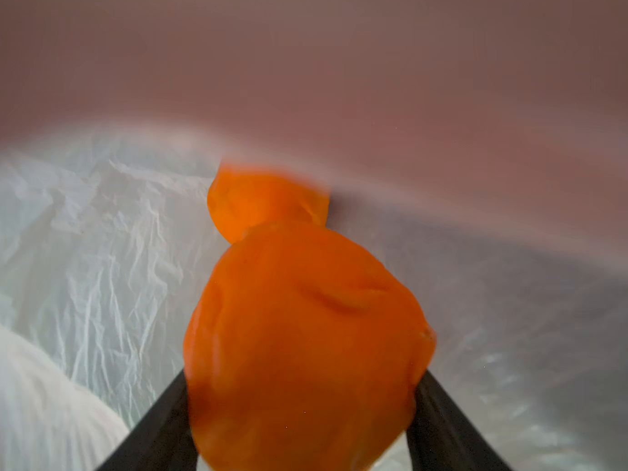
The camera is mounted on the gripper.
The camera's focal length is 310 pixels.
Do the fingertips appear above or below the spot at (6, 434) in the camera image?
above
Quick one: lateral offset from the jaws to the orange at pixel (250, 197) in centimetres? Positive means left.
+2.9
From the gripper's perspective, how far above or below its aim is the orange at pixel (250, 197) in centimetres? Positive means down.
-1.8
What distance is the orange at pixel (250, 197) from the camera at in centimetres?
16.0
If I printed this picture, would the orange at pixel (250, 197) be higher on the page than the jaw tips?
yes
